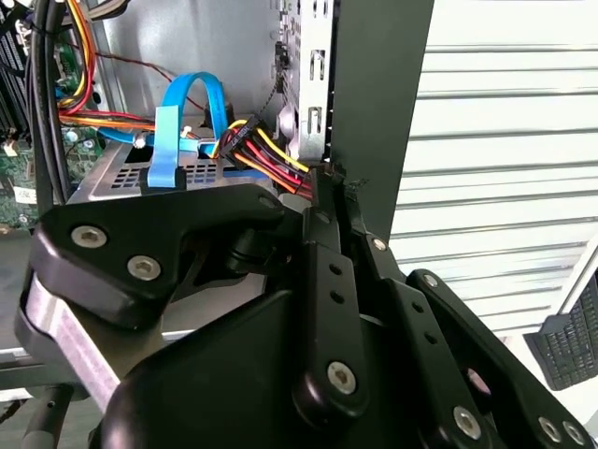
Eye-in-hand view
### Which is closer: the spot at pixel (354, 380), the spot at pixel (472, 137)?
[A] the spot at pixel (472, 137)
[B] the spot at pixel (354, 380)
B

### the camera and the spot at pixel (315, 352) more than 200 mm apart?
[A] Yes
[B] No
B

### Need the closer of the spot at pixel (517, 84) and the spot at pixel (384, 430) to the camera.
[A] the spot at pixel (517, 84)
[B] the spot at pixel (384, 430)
B

